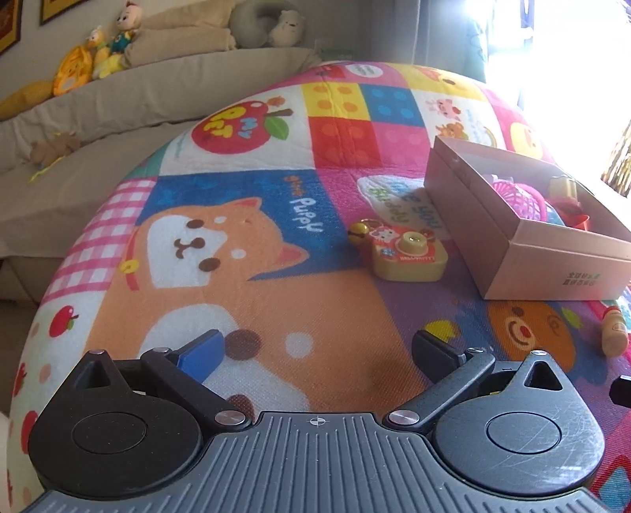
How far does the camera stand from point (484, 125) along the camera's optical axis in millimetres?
464

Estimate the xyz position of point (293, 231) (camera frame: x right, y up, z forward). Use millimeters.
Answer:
(-20, 25, 253)

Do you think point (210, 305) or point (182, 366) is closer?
point (182, 366)

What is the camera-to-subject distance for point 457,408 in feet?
0.198

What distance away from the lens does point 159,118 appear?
3.094 feet

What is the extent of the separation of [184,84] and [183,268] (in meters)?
1.047

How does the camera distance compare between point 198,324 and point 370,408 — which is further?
point 198,324

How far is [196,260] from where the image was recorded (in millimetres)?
217

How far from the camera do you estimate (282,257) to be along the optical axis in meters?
0.224

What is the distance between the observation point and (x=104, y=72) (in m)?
0.807

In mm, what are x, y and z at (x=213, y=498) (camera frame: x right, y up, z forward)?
(-18, -41, 36)

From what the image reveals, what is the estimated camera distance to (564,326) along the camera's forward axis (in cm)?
16.8

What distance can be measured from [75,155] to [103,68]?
424 mm

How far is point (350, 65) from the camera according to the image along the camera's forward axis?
49.1 cm

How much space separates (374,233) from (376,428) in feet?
0.568

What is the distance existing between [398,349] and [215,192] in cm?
24.9

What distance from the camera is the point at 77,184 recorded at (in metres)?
0.578

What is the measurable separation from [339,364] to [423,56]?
2.938ft

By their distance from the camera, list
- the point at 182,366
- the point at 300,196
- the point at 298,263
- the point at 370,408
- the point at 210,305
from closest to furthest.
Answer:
1. the point at 182,366
2. the point at 370,408
3. the point at 210,305
4. the point at 298,263
5. the point at 300,196

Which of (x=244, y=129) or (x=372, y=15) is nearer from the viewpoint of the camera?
(x=244, y=129)

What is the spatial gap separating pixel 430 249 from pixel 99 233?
11.66 inches

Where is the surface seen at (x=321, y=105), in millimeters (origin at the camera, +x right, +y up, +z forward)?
(7, 235, 402)

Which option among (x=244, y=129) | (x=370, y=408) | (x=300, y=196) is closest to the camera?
(x=370, y=408)
